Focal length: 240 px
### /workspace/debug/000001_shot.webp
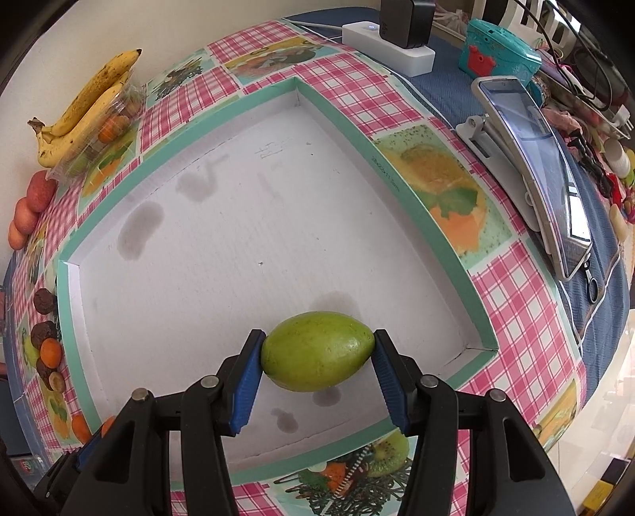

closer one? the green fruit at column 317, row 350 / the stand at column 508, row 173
The green fruit
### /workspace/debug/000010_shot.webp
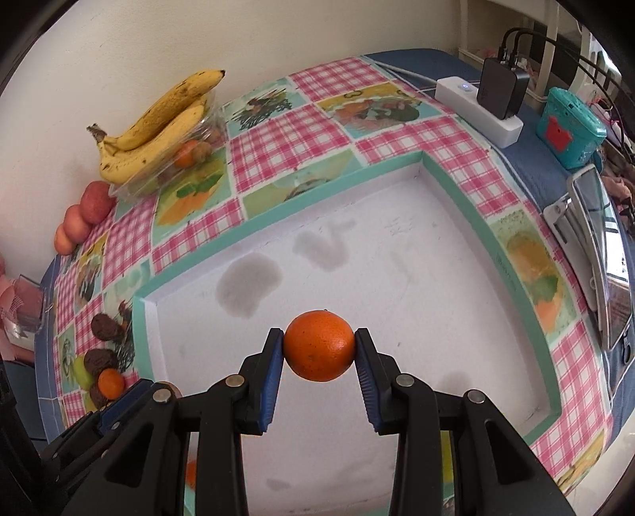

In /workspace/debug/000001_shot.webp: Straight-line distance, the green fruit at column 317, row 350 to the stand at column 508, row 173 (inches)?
7.5 inches
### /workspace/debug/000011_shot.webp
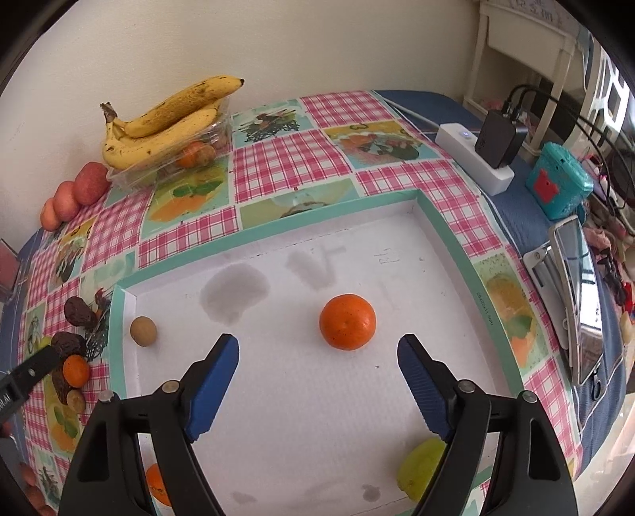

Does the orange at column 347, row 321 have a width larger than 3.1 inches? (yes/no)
No
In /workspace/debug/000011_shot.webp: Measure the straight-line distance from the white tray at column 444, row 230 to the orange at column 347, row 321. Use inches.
4.3 inches
